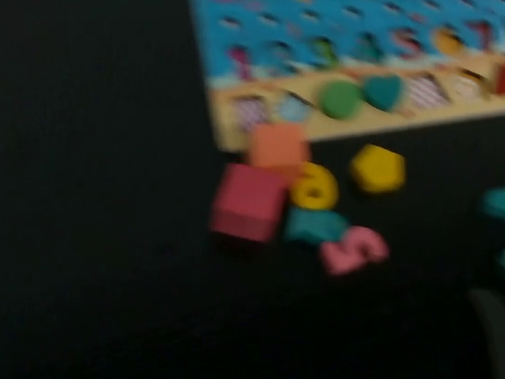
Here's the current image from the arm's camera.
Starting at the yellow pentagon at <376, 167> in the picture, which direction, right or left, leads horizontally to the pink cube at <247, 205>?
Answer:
Left.
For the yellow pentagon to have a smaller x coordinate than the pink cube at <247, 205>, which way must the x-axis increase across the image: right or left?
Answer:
Left.
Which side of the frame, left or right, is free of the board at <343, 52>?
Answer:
Left.
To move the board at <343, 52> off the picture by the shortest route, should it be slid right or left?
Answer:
Right.
